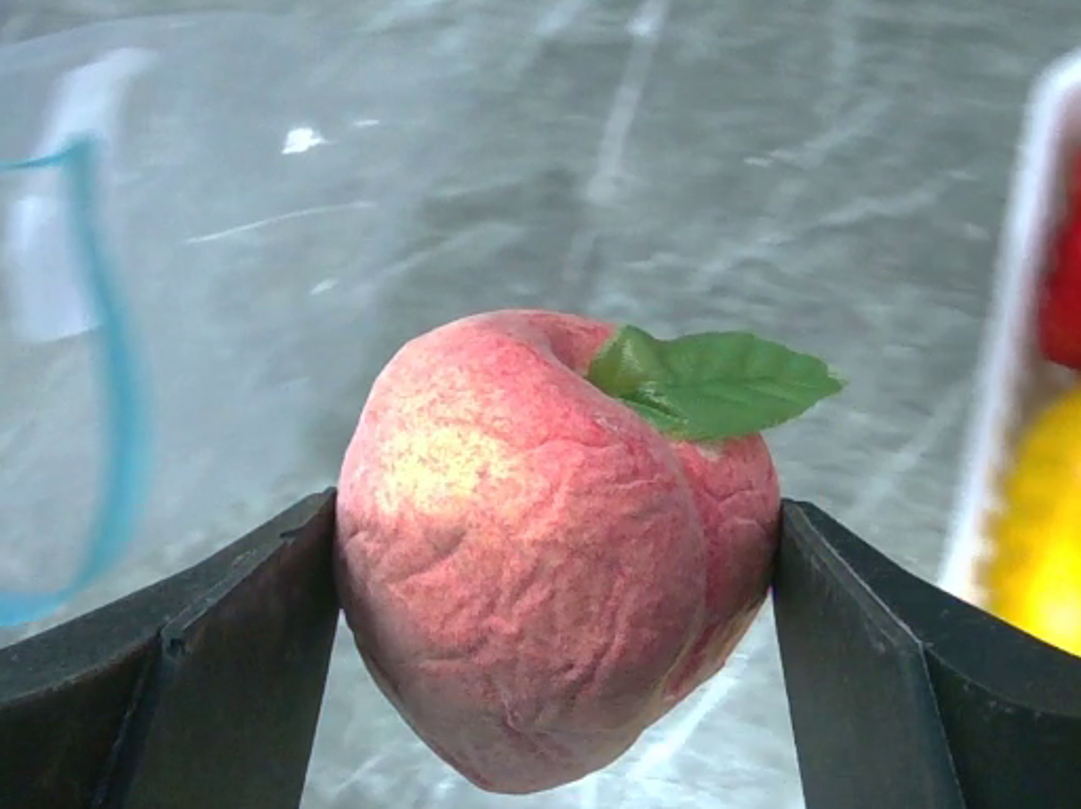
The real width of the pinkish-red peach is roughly 6.0 centimeters.
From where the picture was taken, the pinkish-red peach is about 11.1 centimeters away.
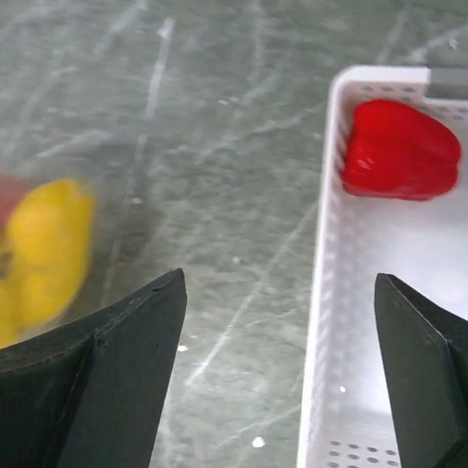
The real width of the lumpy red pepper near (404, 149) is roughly 8.6 centimeters.
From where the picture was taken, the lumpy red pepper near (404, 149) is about 30.6 centimeters away.
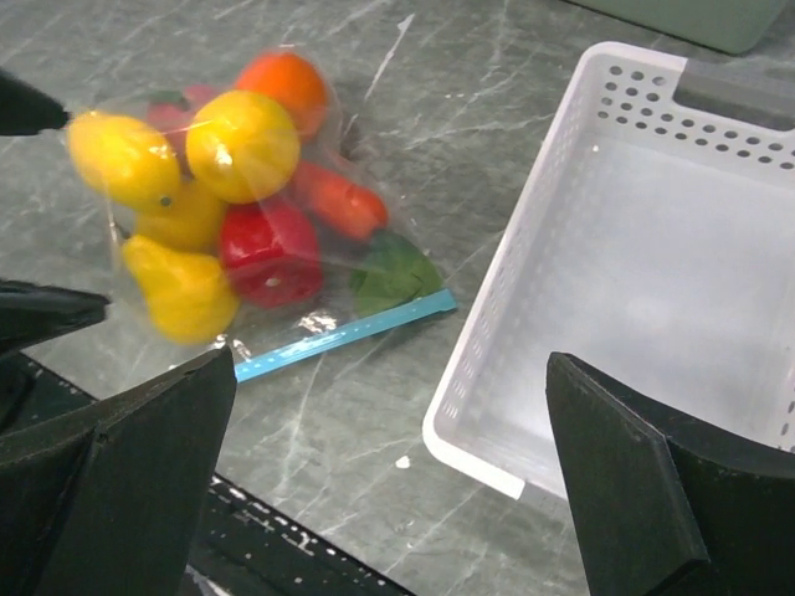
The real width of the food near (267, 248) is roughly 6.8 centimeters.
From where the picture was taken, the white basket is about 38.8 centimeters away.
